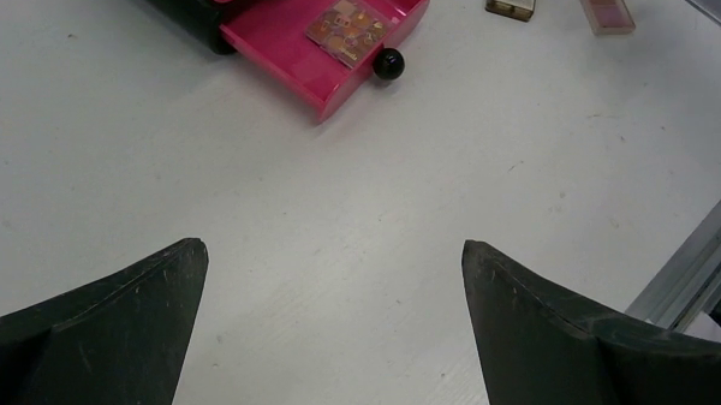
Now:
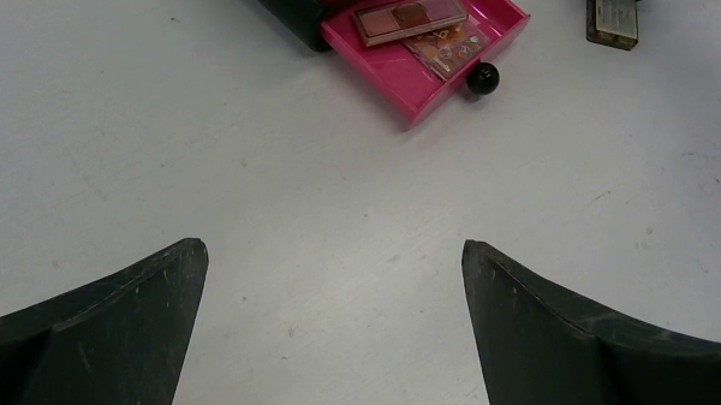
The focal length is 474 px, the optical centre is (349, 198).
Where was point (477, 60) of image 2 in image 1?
[380, 46]
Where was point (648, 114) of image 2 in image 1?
[553, 82]
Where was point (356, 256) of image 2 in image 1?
[279, 255]
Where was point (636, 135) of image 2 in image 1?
[543, 103]
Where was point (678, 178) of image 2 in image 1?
[585, 140]
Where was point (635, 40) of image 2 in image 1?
[530, 11]
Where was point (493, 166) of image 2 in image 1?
[408, 149]
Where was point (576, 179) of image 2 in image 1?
[489, 152]
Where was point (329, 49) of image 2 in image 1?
[234, 51]
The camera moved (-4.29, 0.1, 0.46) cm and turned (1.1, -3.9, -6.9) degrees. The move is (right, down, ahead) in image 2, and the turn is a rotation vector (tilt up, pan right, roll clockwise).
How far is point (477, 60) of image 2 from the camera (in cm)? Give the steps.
Same point in image 1: (380, 46)
Lens distortion: small
Without the rotation = (380, 46) rotated by (-1.1, 3.9, 6.9) degrees = (430, 62)
Disparity in x = 430 - 477 = -47 px
Pixels from centre = 430 - 349 = 81 px
Depth = (focal length × move right - pixels from centre × move ahead) / disparity = (474 × (-4.29) - 81 × 0.46) / (-47) = (-2033.46 - 37.26) / (-47) = -2070.72 / (-47) = 44.1 cm
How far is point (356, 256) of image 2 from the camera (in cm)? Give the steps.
Same point in image 1: (279, 255)
Lens distortion: small
Without the rotation = (279, 255) rotated by (-1.1, 3.9, 6.9) degrees = (305, 257)
Disparity in x = 305 - 356 = -51 px
Pixels from centre = 305 - 349 = -44 px
Depth = (focal length × move right - pixels from centre × move ahead) / disparity = (474 × (-4.29) - (-44) × 0.46) / (-51) = (-2033.46 - (-20.24)) / (-51) = -2013.22 / (-51) = 39.5 cm
